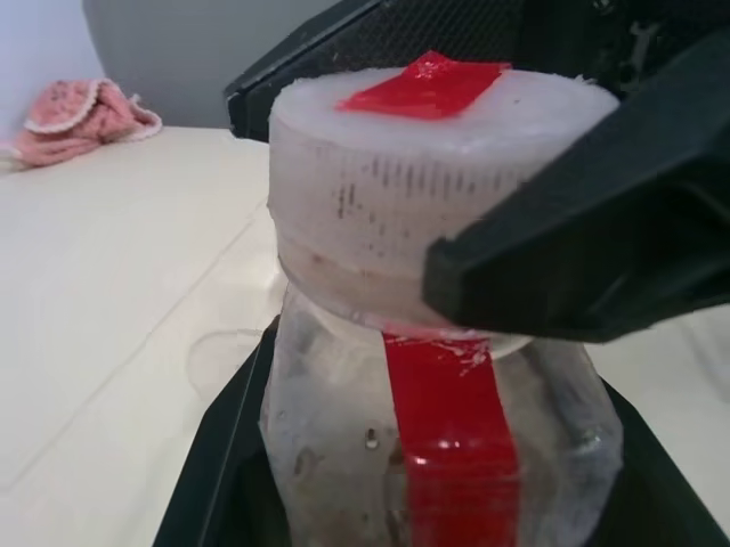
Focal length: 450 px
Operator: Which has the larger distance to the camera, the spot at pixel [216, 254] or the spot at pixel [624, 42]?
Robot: spot at pixel [216, 254]
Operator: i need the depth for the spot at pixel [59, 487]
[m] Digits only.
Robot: 0.210
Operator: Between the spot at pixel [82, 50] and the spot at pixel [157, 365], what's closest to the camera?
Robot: spot at pixel [157, 365]
